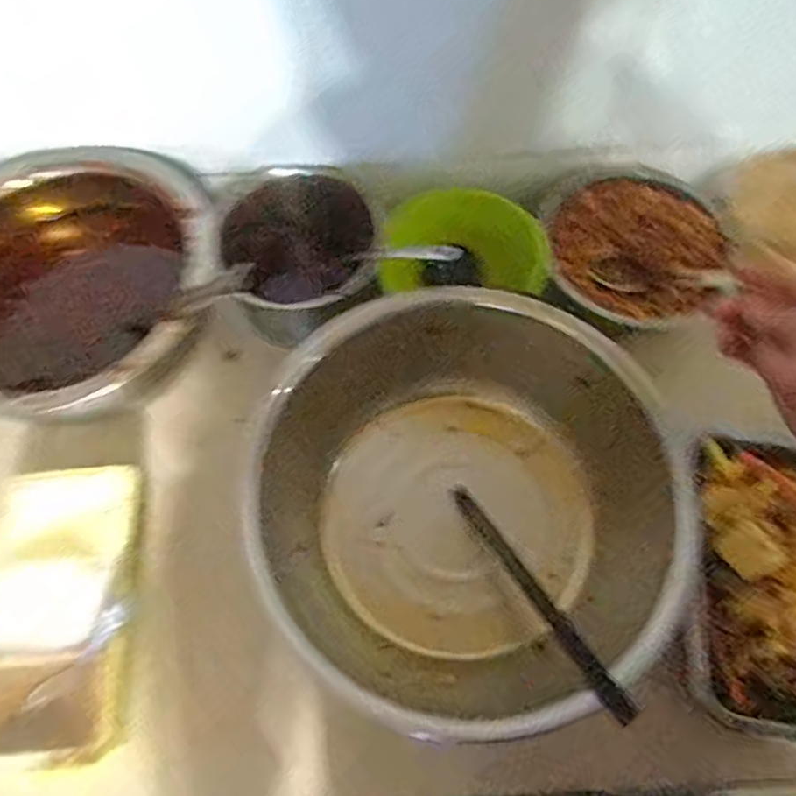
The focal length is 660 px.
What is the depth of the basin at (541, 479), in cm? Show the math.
Endpoints: (242, 513), (700, 513)
Real size ~ 41.1 cm
Apparent size = 700 - 242 = 458 px
Depth = focal length * real size / apparent size = 660 * 41.1 / 458 = 59.2 cm
